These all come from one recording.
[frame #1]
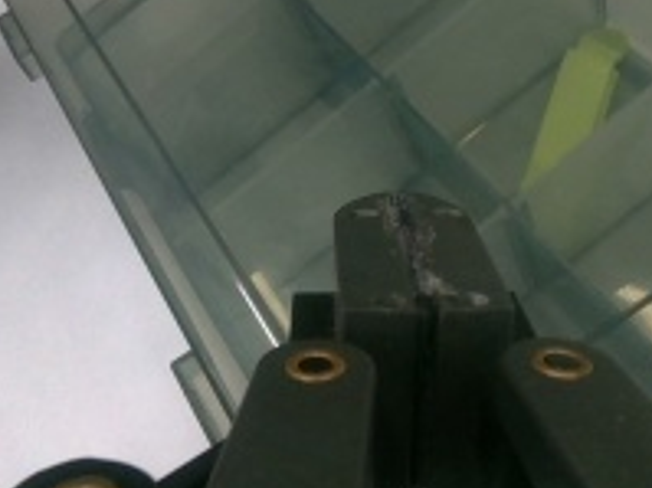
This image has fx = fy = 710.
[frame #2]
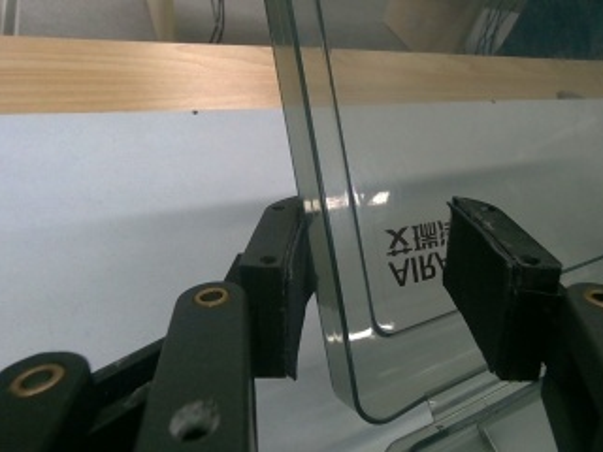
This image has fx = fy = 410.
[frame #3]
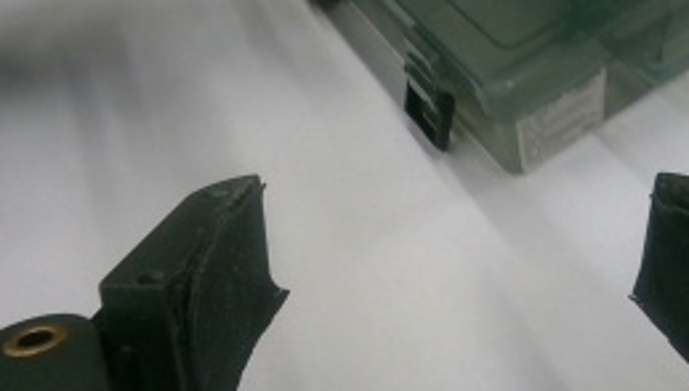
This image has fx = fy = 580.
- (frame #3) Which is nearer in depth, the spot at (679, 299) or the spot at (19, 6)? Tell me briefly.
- The spot at (679, 299), by the look of it.
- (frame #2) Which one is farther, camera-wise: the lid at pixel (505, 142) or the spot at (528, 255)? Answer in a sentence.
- The lid at pixel (505, 142) is the more distant one.
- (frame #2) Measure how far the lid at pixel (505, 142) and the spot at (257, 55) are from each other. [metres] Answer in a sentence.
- I get 0.189 metres.
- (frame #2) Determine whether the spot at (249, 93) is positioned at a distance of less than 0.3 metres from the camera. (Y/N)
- Y
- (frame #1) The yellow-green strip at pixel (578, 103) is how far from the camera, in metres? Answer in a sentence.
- I'd say 0.180 metres.
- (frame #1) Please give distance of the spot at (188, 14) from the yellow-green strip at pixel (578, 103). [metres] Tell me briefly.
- Roughly 0.121 metres.
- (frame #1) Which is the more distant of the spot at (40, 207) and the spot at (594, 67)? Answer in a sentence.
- The spot at (40, 207) lies farther out.
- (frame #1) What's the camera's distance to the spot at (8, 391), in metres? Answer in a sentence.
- That's 0.229 metres.
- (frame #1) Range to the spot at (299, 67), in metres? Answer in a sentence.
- The depth is 0.219 metres.
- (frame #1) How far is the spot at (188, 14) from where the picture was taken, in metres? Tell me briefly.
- Depth: 0.226 metres.
